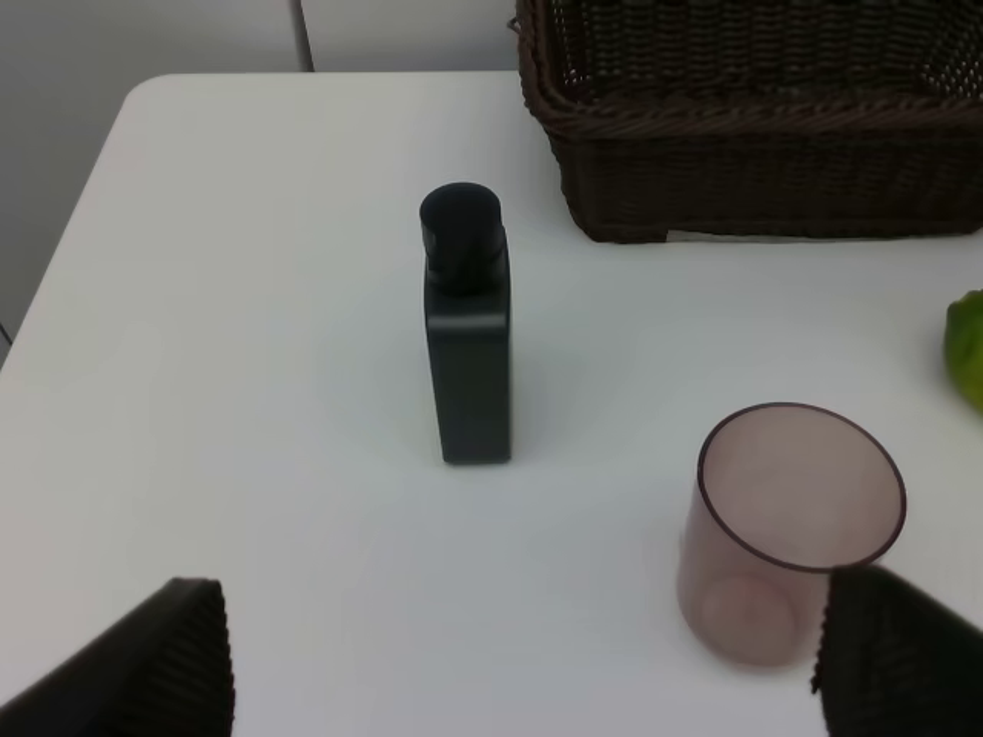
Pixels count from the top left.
Q: Which lies at a greater distance from the gripper's fingertips, the dark brown basket near [817, 118] or the mauve cup? Format: JSON
A: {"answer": "dark brown basket"}
Q: For a robot that picked up the green fruit near [957, 360], which way would it carry it to reach the mauve cup, left or right in the frame? Format: JSON
A: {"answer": "left"}
Q: Which direction on screen, down or up, brings the mauve cup to the green fruit near [957, 360]? Format: JSON
A: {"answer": "up"}
